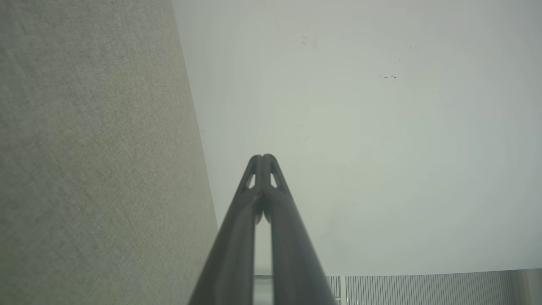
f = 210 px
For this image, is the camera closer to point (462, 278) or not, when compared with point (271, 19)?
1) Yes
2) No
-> 2) No
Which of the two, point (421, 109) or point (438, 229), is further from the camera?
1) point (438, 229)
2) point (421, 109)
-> 1) point (438, 229)
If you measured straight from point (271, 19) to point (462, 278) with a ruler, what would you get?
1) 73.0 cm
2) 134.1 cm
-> 2) 134.1 cm
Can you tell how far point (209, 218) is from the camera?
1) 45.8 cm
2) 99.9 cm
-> 1) 45.8 cm
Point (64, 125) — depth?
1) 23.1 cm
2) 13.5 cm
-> 2) 13.5 cm
